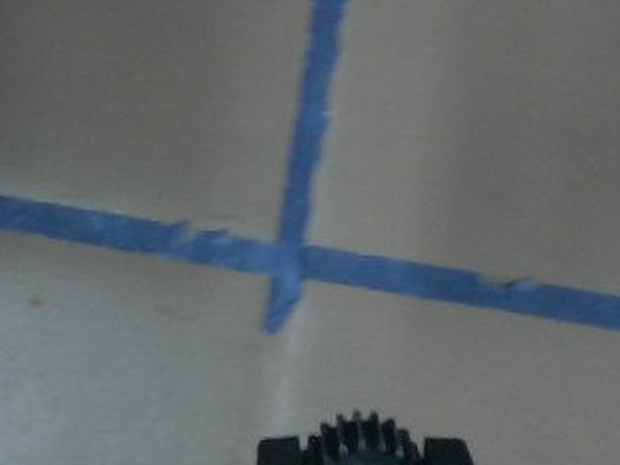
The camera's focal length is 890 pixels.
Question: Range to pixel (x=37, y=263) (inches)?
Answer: Around 10.0 inches

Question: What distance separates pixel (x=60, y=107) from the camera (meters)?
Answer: Around 0.248 meters

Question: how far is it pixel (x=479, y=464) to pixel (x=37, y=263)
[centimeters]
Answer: Around 14.1 centimeters

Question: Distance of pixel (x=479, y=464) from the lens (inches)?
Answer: Around 10.4 inches

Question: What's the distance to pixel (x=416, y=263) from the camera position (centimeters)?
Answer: Around 25.6 centimeters

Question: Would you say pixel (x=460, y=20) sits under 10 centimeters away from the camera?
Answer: No

